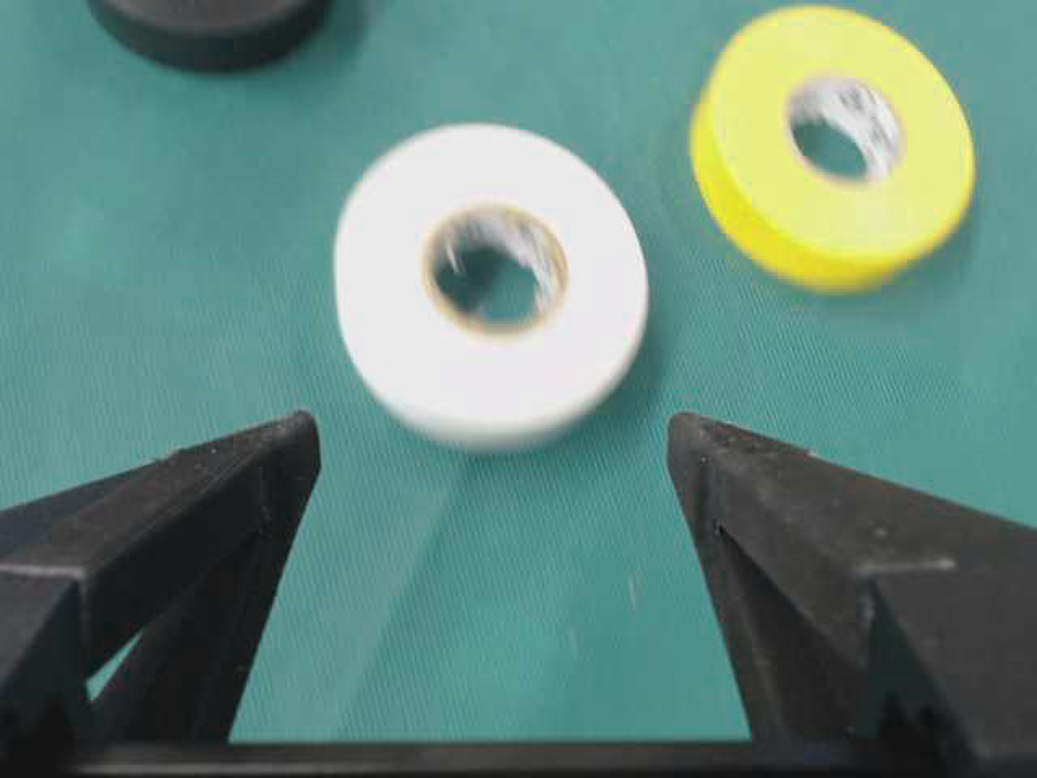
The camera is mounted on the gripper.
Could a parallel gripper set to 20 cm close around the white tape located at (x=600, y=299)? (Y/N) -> Y
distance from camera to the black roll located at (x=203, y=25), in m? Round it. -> about 0.27 m
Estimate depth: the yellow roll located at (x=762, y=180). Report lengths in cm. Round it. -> about 28 cm
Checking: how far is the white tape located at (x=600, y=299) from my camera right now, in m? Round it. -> about 0.26 m
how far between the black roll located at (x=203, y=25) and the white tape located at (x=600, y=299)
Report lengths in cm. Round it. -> about 12 cm
